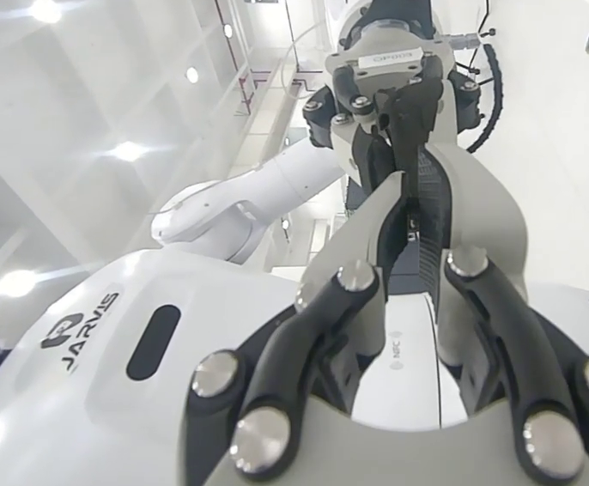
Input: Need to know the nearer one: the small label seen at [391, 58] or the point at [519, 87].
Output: The small label seen at [391, 58], it seems.
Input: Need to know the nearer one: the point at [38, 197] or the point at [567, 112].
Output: Should be the point at [567, 112].
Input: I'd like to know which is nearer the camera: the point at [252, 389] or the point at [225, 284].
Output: The point at [252, 389].
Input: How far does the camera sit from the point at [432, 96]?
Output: That's 5.4 inches.
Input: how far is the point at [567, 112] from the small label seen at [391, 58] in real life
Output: Somewhere around 76.0 inches.
